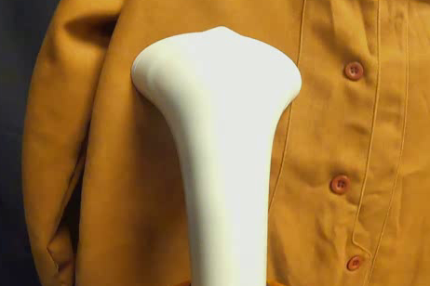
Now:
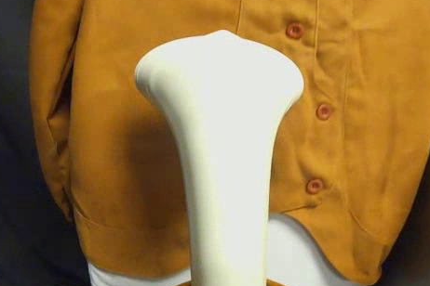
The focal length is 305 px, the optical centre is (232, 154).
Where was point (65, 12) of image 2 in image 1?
[60, 121]
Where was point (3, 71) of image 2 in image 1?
out of view
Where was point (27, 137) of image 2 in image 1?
[13, 198]
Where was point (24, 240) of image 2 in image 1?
out of view
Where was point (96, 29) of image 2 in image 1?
[100, 157]
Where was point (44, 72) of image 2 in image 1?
[35, 190]
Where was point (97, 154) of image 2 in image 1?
out of view
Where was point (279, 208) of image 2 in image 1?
out of view
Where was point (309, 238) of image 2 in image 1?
out of view
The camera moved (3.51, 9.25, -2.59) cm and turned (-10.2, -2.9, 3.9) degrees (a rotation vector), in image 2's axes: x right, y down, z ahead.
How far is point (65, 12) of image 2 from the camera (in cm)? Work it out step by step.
Match in image 1: (60, 121)
Lens distortion: too large to triangulate
Depth by eye ~ 21.0 cm
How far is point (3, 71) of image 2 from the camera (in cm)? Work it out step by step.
Match in image 1: out of view, so can't triangulate
Depth by eye ~ 54.5 cm
